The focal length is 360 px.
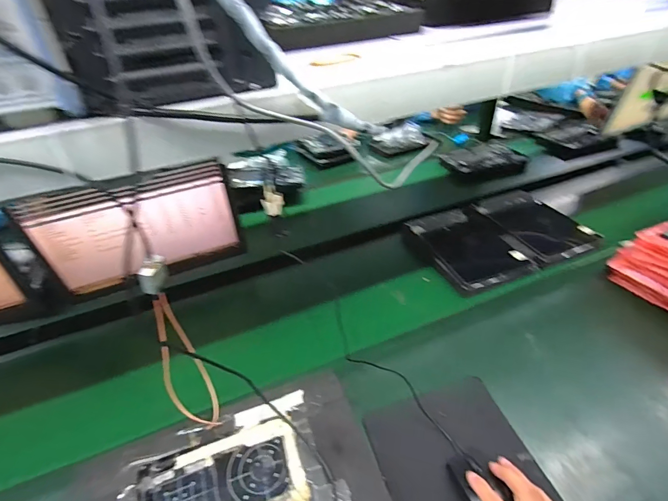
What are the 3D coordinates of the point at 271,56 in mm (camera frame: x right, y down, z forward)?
(-55, -171, 321)

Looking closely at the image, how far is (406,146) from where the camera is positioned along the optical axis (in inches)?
52.03

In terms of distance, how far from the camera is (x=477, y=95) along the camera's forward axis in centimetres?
45.3

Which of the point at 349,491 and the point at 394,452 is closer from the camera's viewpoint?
the point at 349,491

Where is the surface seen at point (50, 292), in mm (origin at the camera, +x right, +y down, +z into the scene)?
(-594, 87, 763)

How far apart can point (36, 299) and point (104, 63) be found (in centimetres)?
64.8

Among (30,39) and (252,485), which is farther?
(252,485)

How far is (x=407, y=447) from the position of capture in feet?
1.66

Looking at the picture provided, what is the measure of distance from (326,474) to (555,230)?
2.435 feet

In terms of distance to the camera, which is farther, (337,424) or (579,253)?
(579,253)

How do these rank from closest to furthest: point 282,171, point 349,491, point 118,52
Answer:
point 118,52
point 349,491
point 282,171

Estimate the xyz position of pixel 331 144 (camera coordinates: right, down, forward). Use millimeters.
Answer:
(-7, -370, 1275)

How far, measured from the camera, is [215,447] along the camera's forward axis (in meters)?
0.51

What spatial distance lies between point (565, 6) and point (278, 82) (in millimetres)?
694

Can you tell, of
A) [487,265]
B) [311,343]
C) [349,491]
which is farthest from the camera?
[487,265]

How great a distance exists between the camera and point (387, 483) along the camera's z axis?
0.49m

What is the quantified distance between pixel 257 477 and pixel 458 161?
1.05 m

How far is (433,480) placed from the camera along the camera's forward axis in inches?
18.73

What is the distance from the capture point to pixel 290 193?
1.13 m

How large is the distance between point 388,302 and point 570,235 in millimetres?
468

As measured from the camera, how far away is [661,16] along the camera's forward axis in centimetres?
66.0

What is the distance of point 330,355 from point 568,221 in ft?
2.24

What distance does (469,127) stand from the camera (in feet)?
4.46
